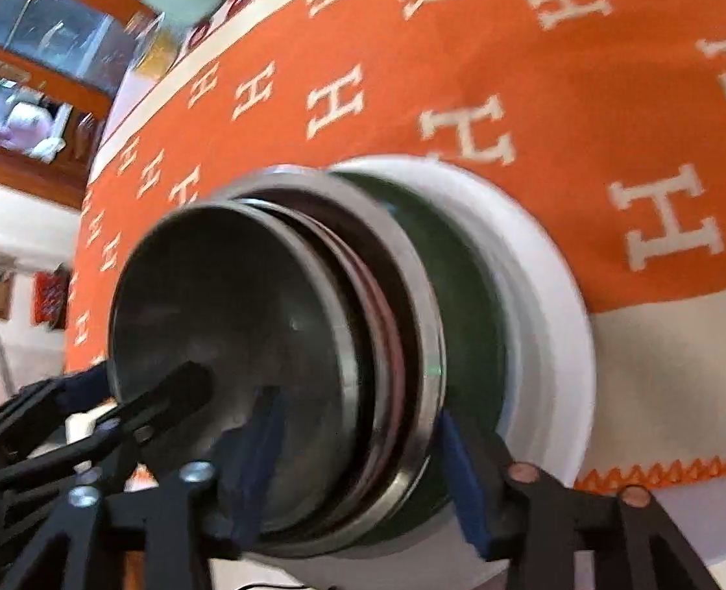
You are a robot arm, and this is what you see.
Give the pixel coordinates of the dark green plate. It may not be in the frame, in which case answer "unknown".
[467, 313]
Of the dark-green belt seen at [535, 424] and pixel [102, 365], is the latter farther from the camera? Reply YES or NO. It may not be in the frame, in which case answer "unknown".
unknown
